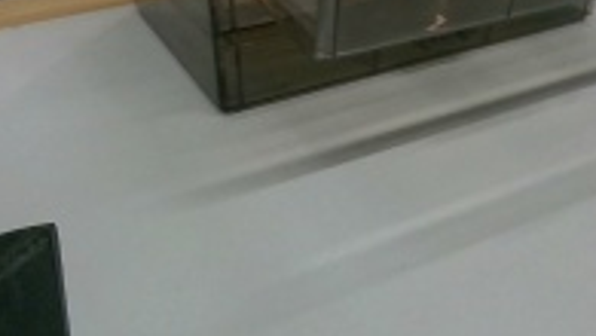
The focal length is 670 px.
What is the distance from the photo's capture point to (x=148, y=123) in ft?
1.011

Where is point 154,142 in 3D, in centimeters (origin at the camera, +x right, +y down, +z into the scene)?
(-6.2, -1.1, 29.6)

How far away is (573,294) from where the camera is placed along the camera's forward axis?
22.0 cm

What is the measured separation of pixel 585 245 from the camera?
9.42 inches

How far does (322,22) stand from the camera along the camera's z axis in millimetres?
206

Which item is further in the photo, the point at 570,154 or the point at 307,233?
the point at 570,154

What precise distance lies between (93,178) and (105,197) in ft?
0.046

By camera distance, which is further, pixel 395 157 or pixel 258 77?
pixel 258 77

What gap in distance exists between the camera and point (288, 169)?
0.916 feet

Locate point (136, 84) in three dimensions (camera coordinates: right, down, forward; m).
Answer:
(-0.079, -0.041, 0.336)

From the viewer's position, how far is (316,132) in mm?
301

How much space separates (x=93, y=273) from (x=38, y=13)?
273mm

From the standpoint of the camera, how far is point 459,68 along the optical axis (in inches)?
13.67

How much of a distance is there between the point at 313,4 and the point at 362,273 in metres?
0.091

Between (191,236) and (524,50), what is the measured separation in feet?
0.721

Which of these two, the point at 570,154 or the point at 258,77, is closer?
the point at 570,154

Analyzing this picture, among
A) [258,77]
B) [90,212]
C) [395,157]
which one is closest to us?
[90,212]

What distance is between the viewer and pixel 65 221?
255mm

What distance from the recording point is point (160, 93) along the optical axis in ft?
1.080

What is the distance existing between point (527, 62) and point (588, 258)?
0.147m

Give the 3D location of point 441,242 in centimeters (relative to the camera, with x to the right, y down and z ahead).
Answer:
(5.3, 2.8, 24.2)

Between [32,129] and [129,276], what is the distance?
0.359 feet

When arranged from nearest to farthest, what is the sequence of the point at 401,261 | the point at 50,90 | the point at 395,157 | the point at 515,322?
the point at 515,322 → the point at 401,261 → the point at 395,157 → the point at 50,90
